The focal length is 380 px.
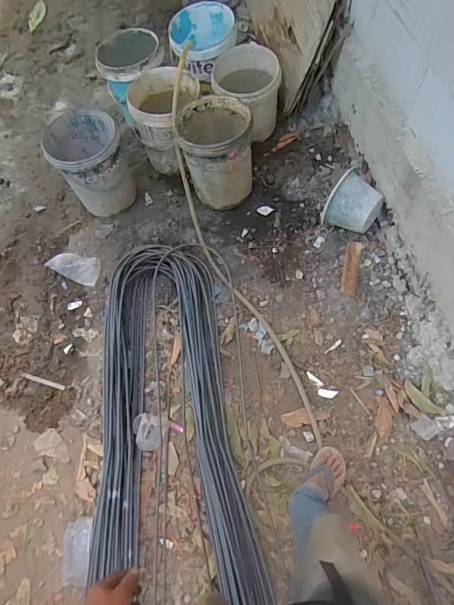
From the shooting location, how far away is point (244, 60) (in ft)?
5.63

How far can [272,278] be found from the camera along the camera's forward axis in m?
1.56

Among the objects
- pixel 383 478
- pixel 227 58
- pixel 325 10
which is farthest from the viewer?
pixel 227 58

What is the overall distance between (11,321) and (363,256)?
4.859ft

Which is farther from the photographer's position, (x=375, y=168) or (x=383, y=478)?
(x=375, y=168)

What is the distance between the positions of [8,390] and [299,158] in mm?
1575

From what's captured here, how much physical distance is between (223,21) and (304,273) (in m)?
1.22

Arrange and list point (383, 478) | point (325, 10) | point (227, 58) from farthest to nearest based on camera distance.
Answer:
point (227, 58) > point (325, 10) > point (383, 478)

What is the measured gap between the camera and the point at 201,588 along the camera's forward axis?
1.17 metres

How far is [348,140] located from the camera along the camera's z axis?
1662 millimetres

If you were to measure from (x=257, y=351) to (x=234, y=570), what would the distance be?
690mm

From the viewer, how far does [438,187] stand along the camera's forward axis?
1134 mm

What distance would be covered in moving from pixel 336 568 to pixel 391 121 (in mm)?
1294

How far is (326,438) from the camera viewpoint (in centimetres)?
129.7

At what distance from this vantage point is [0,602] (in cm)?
119.8

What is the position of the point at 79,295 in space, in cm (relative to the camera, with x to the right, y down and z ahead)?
(-63.8, -3.2, 166.0)

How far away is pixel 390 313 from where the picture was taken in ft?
4.68

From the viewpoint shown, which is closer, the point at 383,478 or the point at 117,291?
the point at 383,478

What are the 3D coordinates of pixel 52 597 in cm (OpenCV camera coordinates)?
(-54.4, 92.0, 119.3)

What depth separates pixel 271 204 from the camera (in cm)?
169.1

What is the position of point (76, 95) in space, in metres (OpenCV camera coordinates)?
(-0.831, -1.143, 2.112)

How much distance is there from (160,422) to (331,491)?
0.60 meters

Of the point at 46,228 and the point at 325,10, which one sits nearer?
the point at 325,10
